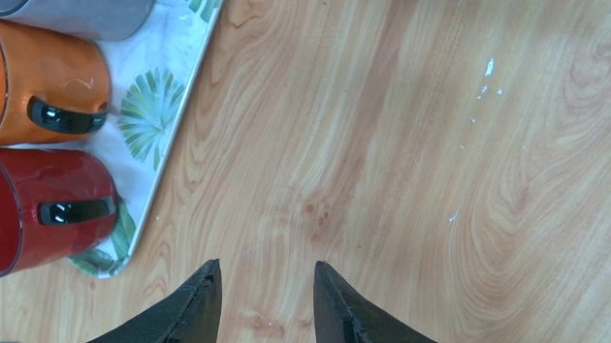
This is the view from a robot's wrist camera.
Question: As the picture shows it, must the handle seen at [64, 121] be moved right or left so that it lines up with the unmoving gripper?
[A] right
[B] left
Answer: [A] right

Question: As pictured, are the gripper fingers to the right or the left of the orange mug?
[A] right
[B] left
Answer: [A] right

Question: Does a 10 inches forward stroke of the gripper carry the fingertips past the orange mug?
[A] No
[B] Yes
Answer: [B] Yes

